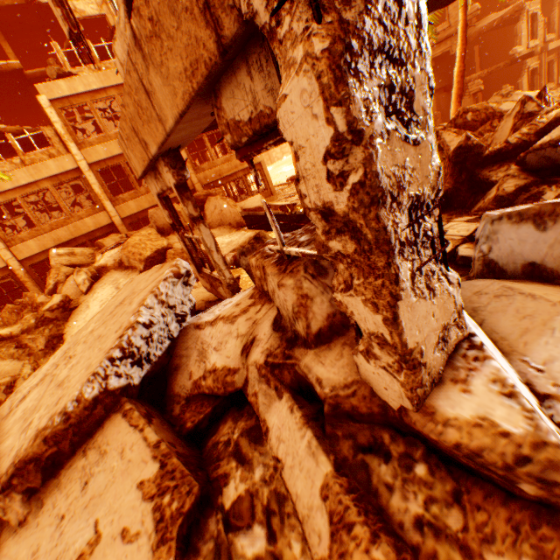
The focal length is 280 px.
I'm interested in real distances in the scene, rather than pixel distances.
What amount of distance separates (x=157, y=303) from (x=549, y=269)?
12.9 ft

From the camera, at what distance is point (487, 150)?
15.4 feet

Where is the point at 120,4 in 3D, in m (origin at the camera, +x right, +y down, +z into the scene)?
(-1.26, -2.17, 2.21)

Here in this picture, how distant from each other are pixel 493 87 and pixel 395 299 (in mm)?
35672

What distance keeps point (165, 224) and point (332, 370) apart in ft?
40.7

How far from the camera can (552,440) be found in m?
1.10

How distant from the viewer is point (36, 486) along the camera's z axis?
2.35 metres

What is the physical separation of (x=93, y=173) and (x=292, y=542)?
17676 mm

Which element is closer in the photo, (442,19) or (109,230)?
(109,230)

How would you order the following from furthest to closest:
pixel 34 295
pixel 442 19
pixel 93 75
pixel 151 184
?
pixel 442 19, pixel 93 75, pixel 34 295, pixel 151 184

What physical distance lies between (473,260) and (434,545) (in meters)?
2.46

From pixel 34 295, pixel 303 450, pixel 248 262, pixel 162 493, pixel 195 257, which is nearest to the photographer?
pixel 303 450

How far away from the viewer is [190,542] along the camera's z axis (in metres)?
1.84

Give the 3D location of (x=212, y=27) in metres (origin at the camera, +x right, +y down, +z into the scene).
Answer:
(-0.32, -1.18, 1.31)

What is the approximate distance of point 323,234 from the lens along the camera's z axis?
1.35m

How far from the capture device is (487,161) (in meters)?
4.79

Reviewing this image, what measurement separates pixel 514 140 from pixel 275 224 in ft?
16.4

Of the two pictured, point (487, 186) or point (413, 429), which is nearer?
point (413, 429)

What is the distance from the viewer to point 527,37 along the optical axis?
17.9 m

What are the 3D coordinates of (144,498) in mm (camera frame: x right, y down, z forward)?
(-978, 1579, 2025)

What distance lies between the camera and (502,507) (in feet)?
4.32

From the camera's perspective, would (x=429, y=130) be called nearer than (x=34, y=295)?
Yes

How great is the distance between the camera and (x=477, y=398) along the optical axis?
1.35 metres
